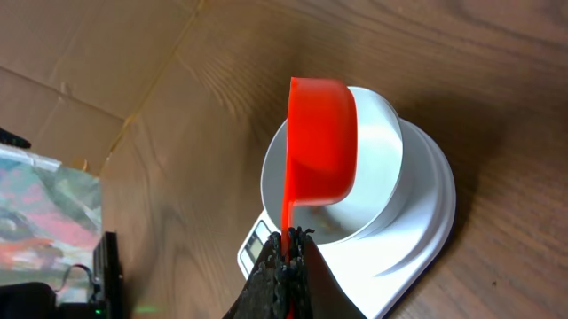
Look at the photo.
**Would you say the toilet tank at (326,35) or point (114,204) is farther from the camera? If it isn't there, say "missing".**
missing

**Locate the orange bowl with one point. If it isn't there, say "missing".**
missing

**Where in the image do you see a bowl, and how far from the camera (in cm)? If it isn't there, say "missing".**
(377,168), 22.3 cm

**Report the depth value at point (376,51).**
32.4 cm

